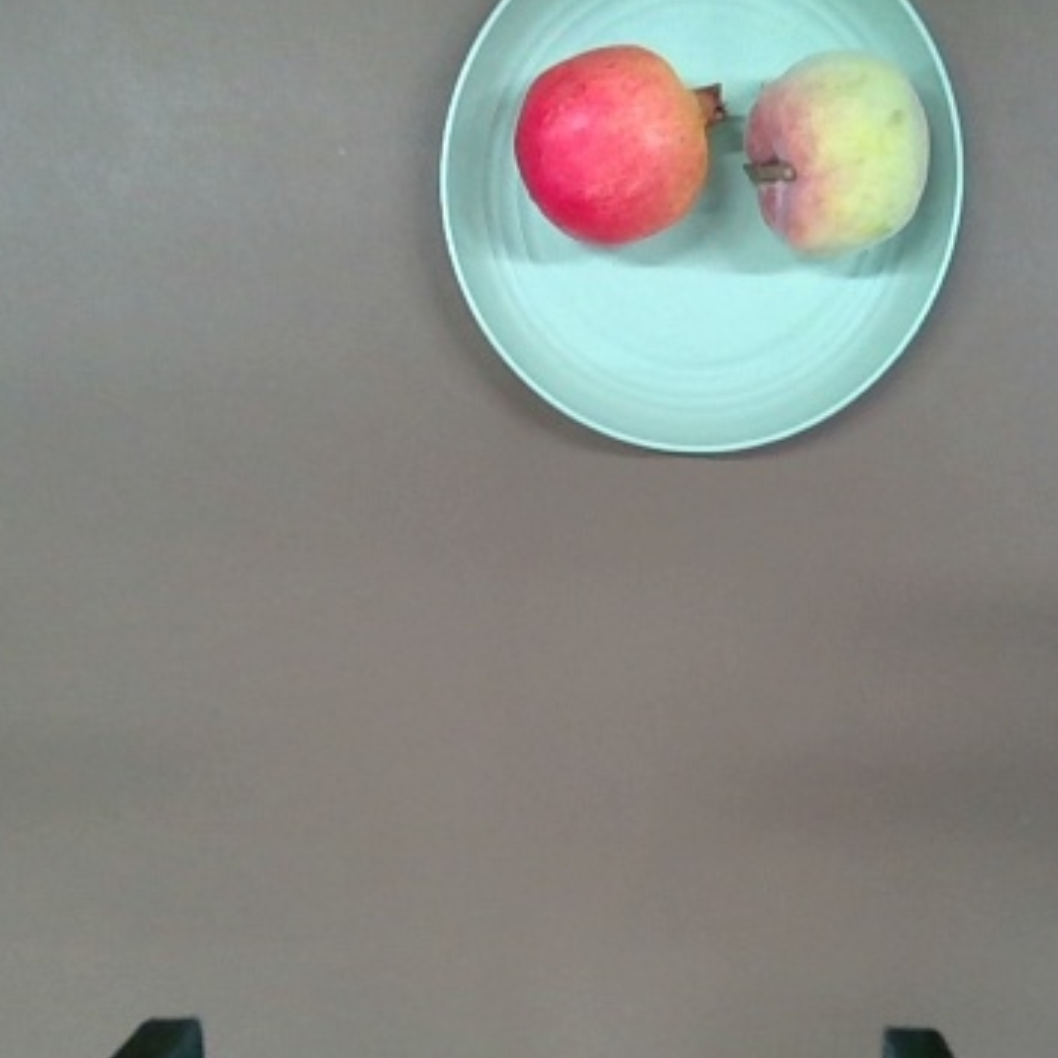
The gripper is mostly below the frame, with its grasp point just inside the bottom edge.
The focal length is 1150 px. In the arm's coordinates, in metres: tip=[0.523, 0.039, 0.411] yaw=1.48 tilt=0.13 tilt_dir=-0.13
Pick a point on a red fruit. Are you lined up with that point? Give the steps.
Red fruit: pixel (610, 132)
Going straight down, the gripper lands at: (601, 554)
Error right in the image: about 0.007 m
Error up in the image: about 0.179 m
Image right, in the arm's axes = (cos(yaw), sin(yaw)) = (cos(1.48), sin(1.48)) = (0.091, 0.996)
Image up, in the arm's axes = (-sin(yaw), cos(yaw)) = (-0.996, 0.091)
Move = error right * image right + error up * image up = 0.007 * (0.091, 0.996) + 0.179 * (-0.996, 0.091) = (-0.178, 0.023) m
Goal = tip + move = (0.523, 0.039) + (-0.178, 0.023) = (0.345, 0.062) m
Distance to move = sqrt((-0.178)^2 + 0.023^2) = 0.179 m
Lined up (within 0.02 m)? 0.179 >= 0.02, so no
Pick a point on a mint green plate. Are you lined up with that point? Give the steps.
Mint green plate: pixel (690, 340)
Going straight down, the gripper lands at: (601, 554)
Error right in the image: about 0.043 m
Error up in the image: about 0.101 m
Image right, in the arm's axes = (cos(yaw), sin(yaw)) = (cos(1.48), sin(1.48)) = (0.091, 0.996)
Image up, in the arm's axes = (-sin(yaw), cos(yaw)) = (-0.996, 0.091)
Move = error right * image right + error up * image up = 0.043 * (0.091, 0.996) + 0.101 * (-0.996, 0.091) = (-0.097, 0.052) m
Goal = tip + move = (0.523, 0.039) + (-0.097, 0.052) = (0.426, 0.091) m
Distance to move = sqrt((-0.097)^2 + 0.052^2) = 0.110 m
Lined up (within 0.02 m)? 0.110 >= 0.02, so no
